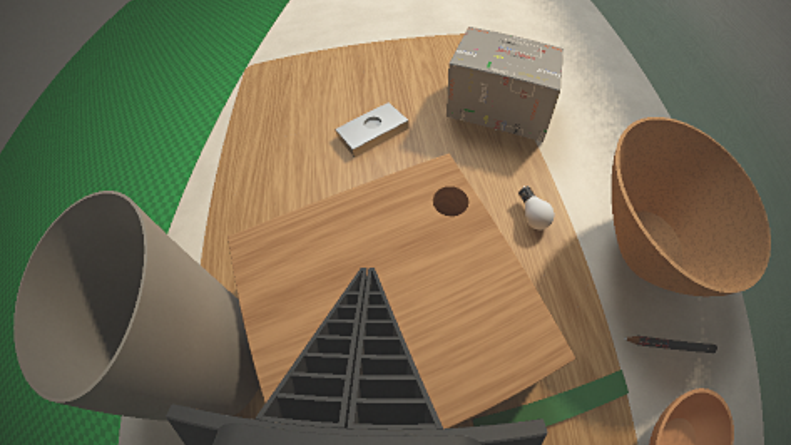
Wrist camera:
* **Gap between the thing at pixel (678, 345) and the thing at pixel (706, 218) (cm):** 3.9 cm
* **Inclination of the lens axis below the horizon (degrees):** 59 deg
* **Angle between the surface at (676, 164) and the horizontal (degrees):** 64 deg
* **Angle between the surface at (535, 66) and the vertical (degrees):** 90 deg
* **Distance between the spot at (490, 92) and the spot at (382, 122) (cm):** 10.7 cm
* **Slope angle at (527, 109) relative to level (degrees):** 90 deg
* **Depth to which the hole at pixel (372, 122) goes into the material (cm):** 0.5 cm
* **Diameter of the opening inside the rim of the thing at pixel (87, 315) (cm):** 10.8 cm
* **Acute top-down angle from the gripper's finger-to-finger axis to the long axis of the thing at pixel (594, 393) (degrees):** 10 deg
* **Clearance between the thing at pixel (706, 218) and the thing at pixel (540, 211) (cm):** 4.8 cm
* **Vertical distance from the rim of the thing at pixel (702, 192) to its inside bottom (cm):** 7.9 cm
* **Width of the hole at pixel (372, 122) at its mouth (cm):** 1.8 cm
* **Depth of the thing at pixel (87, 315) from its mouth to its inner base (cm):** 14.0 cm
